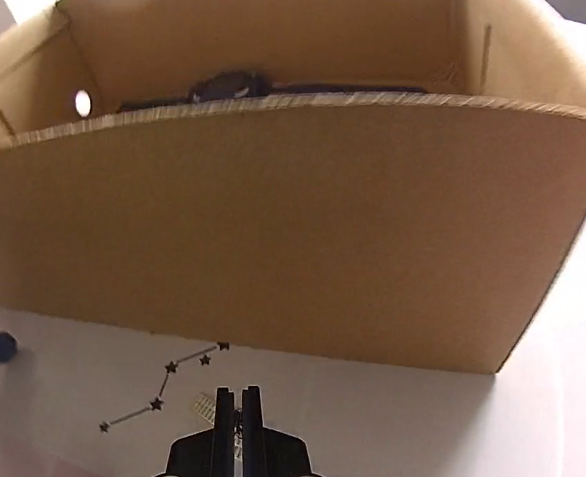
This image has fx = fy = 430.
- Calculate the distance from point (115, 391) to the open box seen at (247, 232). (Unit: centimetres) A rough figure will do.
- 11 centimeters
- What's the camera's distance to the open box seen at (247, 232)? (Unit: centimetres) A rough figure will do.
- 11 centimeters
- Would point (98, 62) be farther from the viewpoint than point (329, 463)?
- yes
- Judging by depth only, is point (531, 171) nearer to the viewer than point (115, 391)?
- yes
